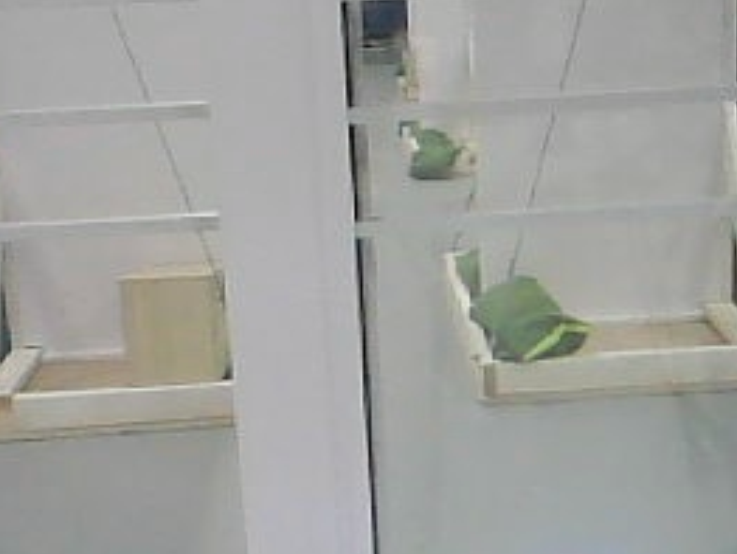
Q: Report the depth value at the white frame post at pixel (x=277, y=170). Measure in inches. Reply in plain English.
A: The camera is separated from the white frame post at pixel (x=277, y=170) by 32.0 inches.
Q: Find the distance between the point at (x=172, y=91) and the white frame post at pixel (x=277, y=170). Measure in inches. Reply in plain English.
A: The segment joining the point at (x=172, y=91) and the white frame post at pixel (x=277, y=170) has a length of 3.1 inches.
Q: How much distance separates the camera from the point at (x=316, y=161)? Measure in inches. Reply in plain English.
A: From the lens, the point at (x=316, y=161) is about 32.0 inches away.
Q: depth of the point at (x=620, y=420)
Measure in inches. Reply in plain English.
A: By my estimate, the point at (x=620, y=420) is 34.5 inches from the camera.
Q: Could you estimate how far the point at (x=102, y=187) is from the camera? Measure in inches. Reply in plain English.
A: From the lens, the point at (x=102, y=187) is about 33.3 inches away.
Q: Let me check the distance from the point at (x=102, y=187) to the point at (x=513, y=139). Measure in inches. Reply in plain English.
A: The real-world distance between the point at (x=102, y=187) and the point at (x=513, y=139) is approximately 9.8 inches.
Q: Is the point at (x=513, y=139) out past 80 inches from the camera?
A: nope
